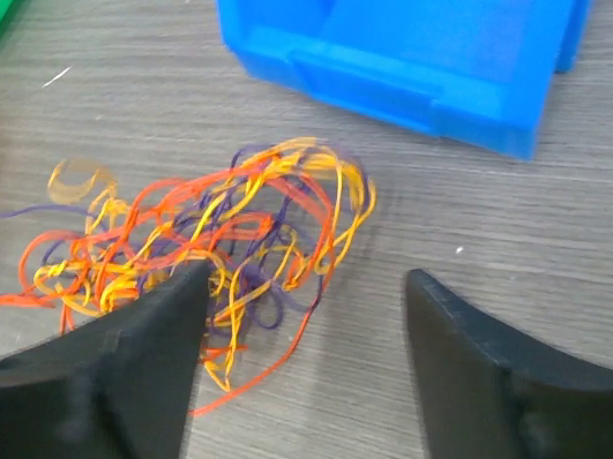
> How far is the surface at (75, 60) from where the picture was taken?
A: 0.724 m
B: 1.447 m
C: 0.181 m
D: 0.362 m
D
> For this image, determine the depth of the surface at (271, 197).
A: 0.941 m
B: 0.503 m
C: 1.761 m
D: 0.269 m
D
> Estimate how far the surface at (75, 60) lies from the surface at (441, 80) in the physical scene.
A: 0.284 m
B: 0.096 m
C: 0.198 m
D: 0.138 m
A
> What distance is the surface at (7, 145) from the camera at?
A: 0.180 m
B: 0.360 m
B
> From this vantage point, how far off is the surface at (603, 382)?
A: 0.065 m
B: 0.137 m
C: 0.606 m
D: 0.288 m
A
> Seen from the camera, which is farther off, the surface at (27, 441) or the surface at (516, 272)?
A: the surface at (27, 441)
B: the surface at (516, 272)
B
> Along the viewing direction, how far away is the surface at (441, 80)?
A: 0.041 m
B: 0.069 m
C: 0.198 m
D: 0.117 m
C
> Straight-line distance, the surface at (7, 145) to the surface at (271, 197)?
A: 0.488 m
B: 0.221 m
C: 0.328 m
B
